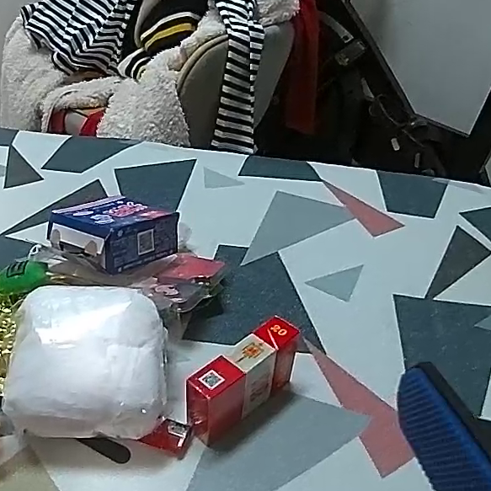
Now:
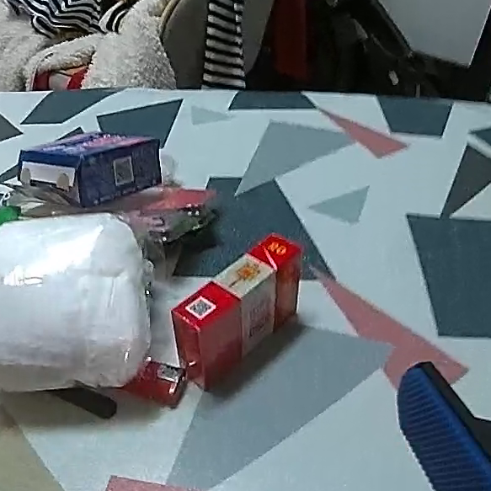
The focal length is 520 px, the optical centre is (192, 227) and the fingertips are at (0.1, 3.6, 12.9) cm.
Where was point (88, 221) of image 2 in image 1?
[117, 295]
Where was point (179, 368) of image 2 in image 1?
[187, 425]
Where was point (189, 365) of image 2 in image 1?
[196, 423]
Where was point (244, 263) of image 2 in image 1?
[250, 341]
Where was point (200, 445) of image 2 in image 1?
out of view
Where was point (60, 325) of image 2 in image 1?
[92, 386]
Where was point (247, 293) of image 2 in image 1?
[252, 369]
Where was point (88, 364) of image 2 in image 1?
[113, 420]
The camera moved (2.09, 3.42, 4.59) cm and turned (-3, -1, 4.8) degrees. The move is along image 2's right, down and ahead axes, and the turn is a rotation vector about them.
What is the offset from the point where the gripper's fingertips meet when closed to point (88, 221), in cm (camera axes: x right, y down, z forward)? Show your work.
Same point in image 1: (117, 295)
Lens distortion: small
With the camera's turn undone = (117, 295) rotated by (3, 1, -4.8) degrees = (131, 273)
Shift in y = 273 - 221 = 52 px
Pixels from centre = 273 - 227 = 46 px
Depth = (focal length * move down - pixels from centre * move ahead) / shift = (520 * 3.42 - 46 * 4.59) / 52 = (1778.4 - 211.14) / 52 = 1567.26 / 52 = 30.1 cm
Right of the camera ~ -6.2 cm
Down from the camera ~ -0.3 cm
Offset = (right, down, depth) - fingertips = (-6.2, -0.3, 30.1) - (0.1, 3.6, 12.9) = (-6.3, -3.9, 17.2) cm
Between the fingers? no
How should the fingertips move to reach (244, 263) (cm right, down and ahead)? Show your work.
Same point in image 1: (250, 341)
Lens distortion: too large to triangulate
Depth ~ 30.1 cm
Right of the camera = (x - centre x) * depth / focal length = (244 - 192) * 30.1 / 520 = 3.0 cm
Down from the camera = (y - centre y) * depth / focal length = (263 - 227) * 30.1 / 520 = 2.1 cm
Offset = (right, down, depth) - fingertips = (3.0, 2.1, 30.1) - (0.1, 3.6, 12.9) = (2.9, -1.5, 17.2) cm
Between the fingers? no
